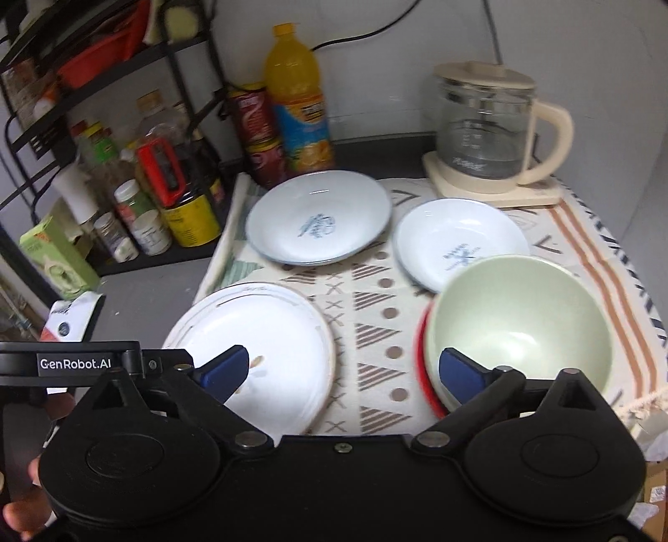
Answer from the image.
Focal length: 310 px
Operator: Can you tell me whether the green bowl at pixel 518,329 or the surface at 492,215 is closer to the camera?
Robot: The green bowl at pixel 518,329.
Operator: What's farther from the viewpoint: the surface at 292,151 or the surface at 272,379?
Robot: The surface at 292,151.
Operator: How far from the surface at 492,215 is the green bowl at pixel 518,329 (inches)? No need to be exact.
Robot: 7 in.
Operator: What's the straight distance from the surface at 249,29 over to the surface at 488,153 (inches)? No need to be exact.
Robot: 16 in.
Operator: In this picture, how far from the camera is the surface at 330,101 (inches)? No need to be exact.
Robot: 19 in.
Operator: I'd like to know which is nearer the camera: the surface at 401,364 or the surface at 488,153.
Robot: The surface at 401,364.
